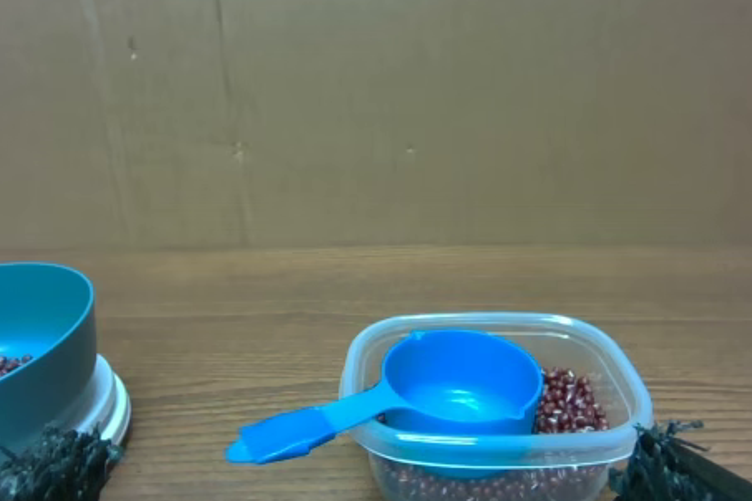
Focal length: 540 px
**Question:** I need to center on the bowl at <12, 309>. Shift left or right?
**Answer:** left

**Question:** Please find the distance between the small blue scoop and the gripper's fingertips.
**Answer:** ~24.6 cm

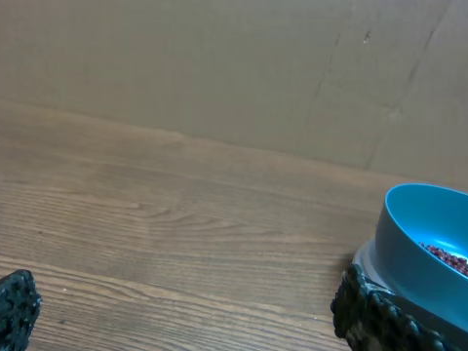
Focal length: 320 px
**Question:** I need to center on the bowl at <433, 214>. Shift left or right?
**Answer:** right

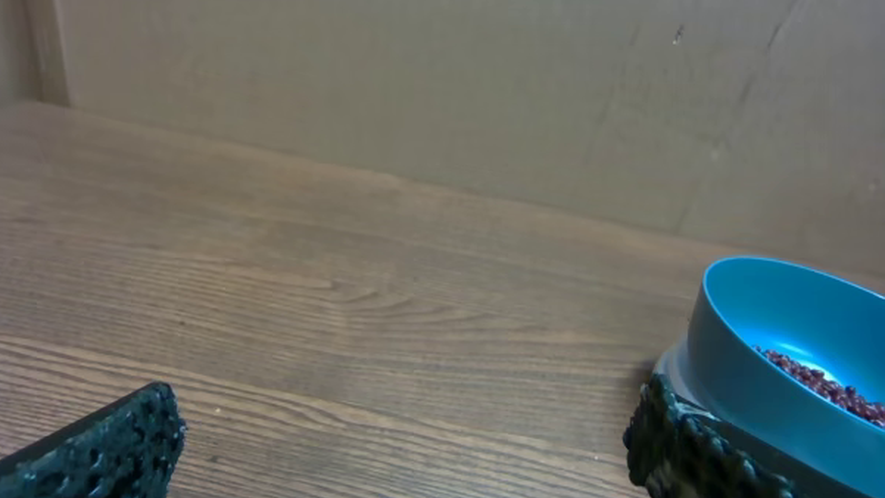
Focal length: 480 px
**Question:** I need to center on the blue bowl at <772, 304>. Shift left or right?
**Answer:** right

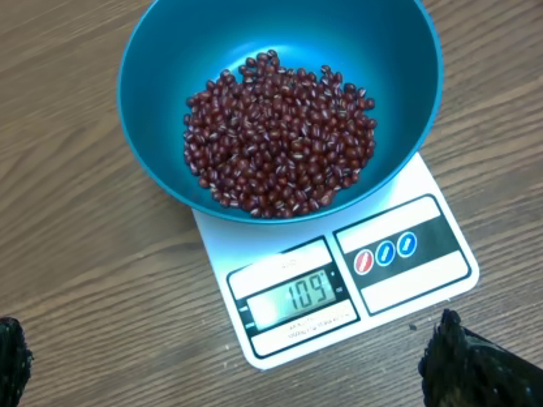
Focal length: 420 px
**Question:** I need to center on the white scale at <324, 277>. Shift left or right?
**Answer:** right

